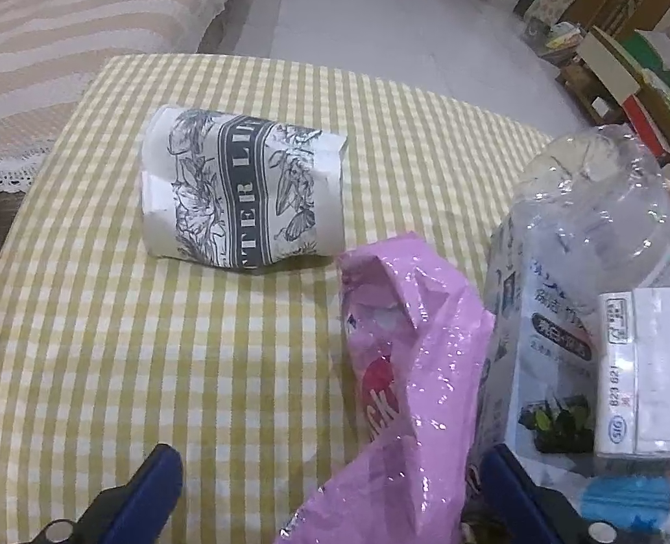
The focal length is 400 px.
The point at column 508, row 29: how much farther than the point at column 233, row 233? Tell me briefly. Close to 181.8 cm.
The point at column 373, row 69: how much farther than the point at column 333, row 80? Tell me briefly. Close to 90.4 cm.
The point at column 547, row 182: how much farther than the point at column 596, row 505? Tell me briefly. Close to 4.8 cm.
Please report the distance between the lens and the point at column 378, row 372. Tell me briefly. Around 11.9 cm.
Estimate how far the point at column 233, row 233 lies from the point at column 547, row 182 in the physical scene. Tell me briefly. approx 11.9 cm
